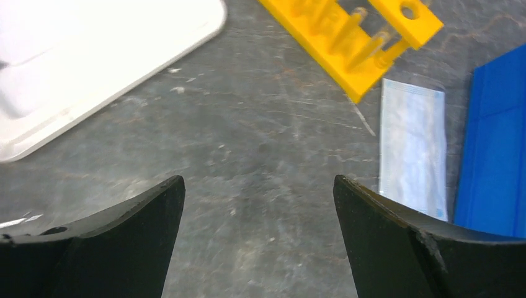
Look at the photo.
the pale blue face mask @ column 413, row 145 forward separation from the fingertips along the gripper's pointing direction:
13.9 centimetres
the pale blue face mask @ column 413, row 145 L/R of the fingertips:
right
